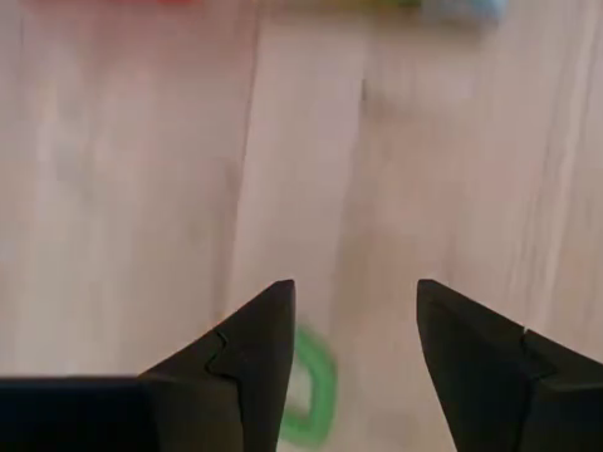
How far into the scene is the surface at (x=58, y=252), counting from the camera? No need to be exact. 185 mm.
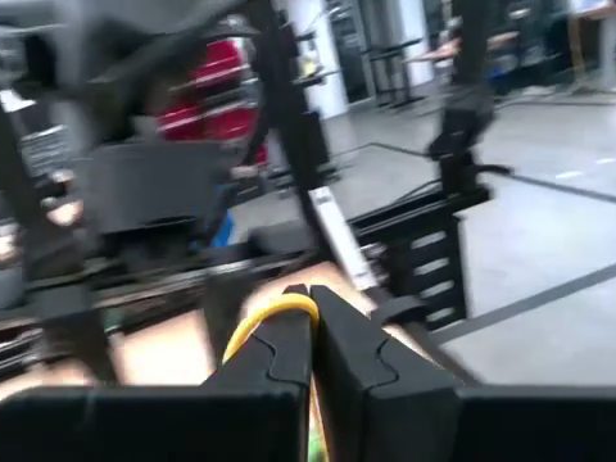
How far into the scene is the surface at (x=499, y=334), counting from the camera? No need to be exact. 1644 mm.
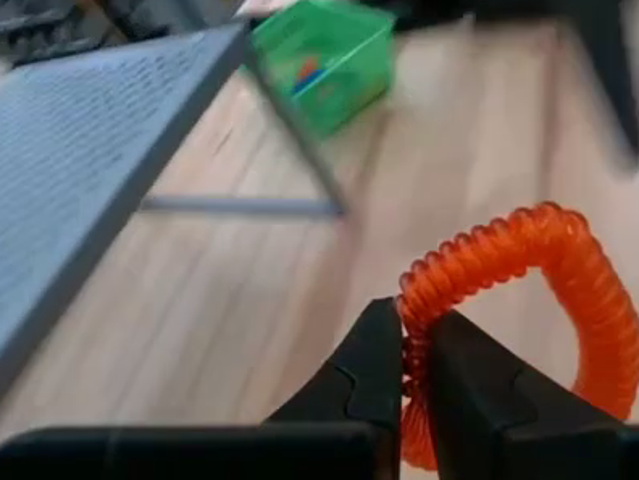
How far into the scene is the surface at (x=344, y=13), counting from the camera? No need to be exact. 482 mm.
